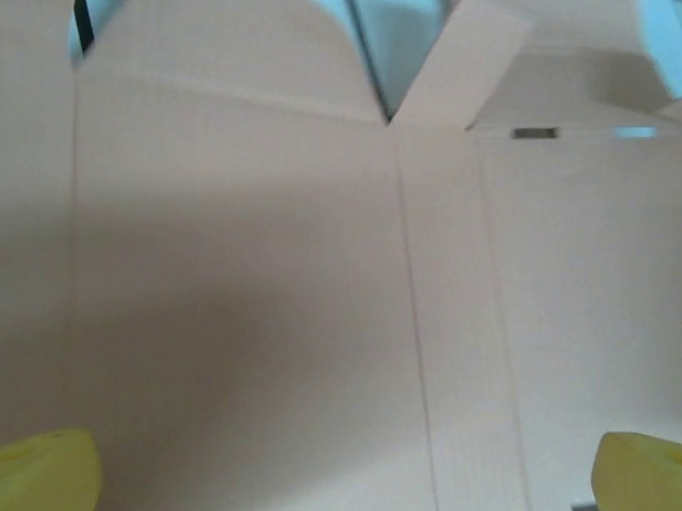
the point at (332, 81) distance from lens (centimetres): 18.7
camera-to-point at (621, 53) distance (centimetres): 30.5
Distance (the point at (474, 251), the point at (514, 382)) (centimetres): 5.2
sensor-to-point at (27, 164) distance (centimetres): 12.8
